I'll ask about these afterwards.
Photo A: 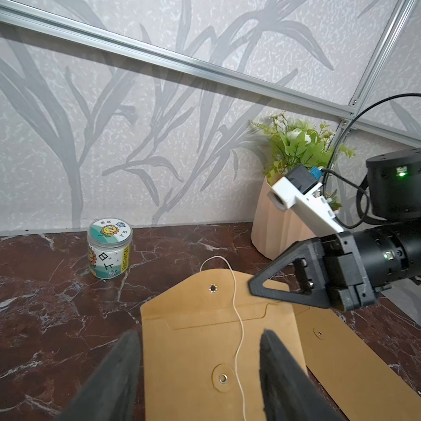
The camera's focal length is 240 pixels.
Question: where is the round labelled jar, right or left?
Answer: Left

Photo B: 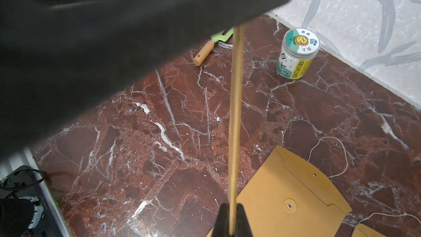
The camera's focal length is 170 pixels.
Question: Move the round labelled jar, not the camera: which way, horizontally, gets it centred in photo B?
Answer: Left

